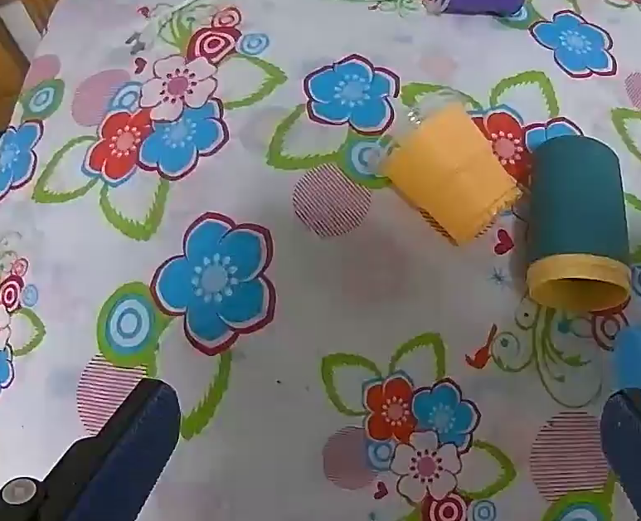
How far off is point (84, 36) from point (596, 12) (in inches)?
20.67

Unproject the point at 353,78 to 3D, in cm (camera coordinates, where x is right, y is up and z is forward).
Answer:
(2.5, 14.7, 39.3)

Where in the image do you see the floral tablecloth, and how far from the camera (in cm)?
[299,406], 30.0 cm

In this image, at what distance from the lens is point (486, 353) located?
30.2 centimetres

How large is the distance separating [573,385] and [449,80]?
0.26 metres

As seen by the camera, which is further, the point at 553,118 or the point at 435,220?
the point at 553,118

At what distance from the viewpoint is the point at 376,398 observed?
0.980 feet

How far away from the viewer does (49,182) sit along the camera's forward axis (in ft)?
1.24

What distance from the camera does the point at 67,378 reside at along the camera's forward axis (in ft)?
1.03

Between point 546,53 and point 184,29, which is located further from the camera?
point 184,29

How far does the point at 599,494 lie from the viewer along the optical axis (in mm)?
259

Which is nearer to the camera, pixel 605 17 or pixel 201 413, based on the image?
pixel 201 413

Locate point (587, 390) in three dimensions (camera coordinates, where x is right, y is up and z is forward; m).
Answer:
(0.168, -0.085, 0.286)

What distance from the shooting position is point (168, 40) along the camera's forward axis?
432 millimetres

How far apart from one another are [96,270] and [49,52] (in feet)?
0.88

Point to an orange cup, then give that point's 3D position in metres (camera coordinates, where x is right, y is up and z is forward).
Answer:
(453, 182), at (0.078, 0.046, 0.291)

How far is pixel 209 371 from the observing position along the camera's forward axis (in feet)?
1.02

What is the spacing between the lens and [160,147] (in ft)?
1.25

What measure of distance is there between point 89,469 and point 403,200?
0.972 ft
